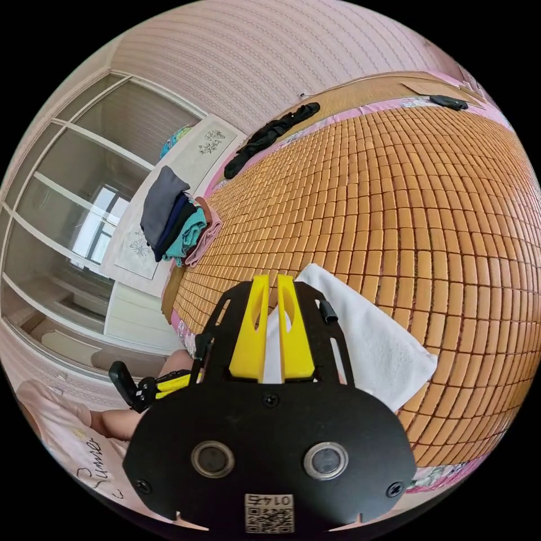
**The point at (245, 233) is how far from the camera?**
roughly 483 millimeters

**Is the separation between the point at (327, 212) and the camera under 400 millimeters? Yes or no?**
yes

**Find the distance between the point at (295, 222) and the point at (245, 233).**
roughly 187 millimeters

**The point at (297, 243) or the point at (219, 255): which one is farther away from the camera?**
the point at (219, 255)

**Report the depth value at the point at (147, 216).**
roughly 568 millimeters

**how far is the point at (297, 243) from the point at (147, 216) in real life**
roughly 684 millimeters

